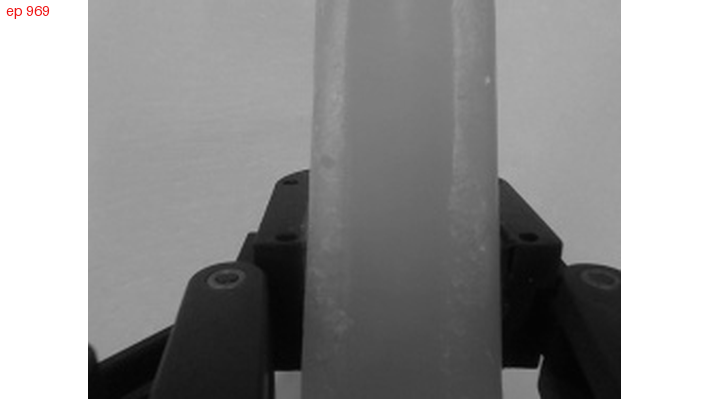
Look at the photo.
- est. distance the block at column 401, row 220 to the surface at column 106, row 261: 10.8 cm
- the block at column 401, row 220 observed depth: 7.5 cm
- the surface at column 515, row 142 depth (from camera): 16.4 cm
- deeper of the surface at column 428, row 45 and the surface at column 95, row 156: the surface at column 95, row 156
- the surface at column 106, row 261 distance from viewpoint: 14.1 cm
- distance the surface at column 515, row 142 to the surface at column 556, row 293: 9.6 cm
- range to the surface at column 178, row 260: 14.4 cm
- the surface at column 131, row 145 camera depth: 14.8 cm
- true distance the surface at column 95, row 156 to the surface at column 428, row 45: 11.6 cm
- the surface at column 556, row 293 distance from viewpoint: 7.7 cm
